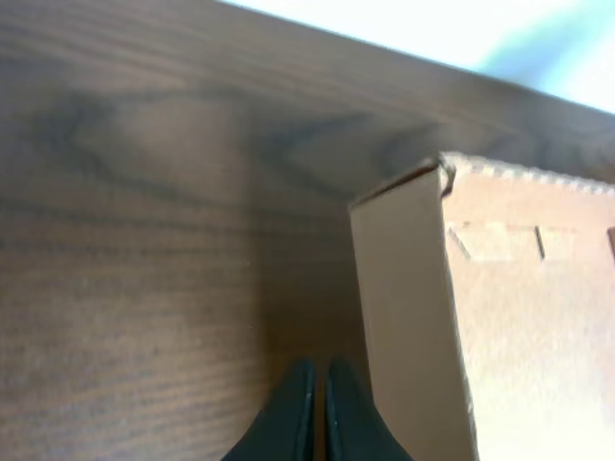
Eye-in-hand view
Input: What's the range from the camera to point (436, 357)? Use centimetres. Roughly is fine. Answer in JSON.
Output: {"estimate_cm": 11}
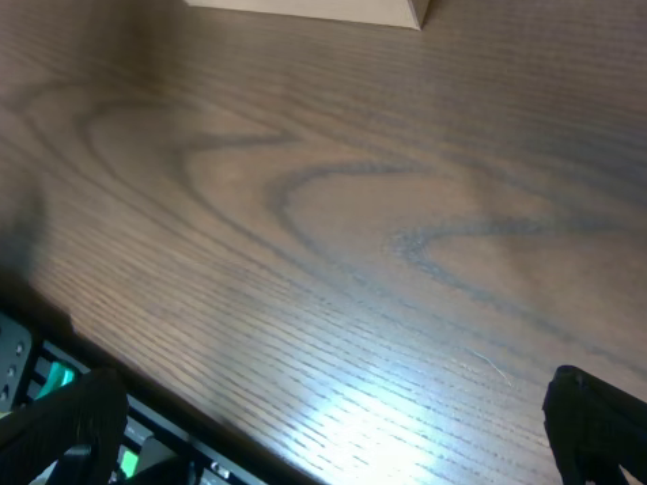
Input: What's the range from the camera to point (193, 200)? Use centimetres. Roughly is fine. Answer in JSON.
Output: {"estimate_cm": 33}
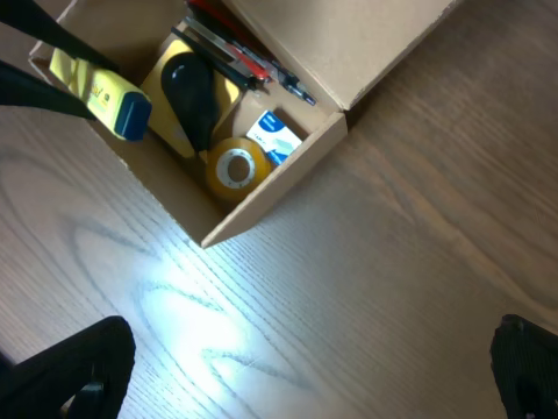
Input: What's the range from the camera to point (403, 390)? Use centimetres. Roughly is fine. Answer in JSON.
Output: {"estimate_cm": 34}
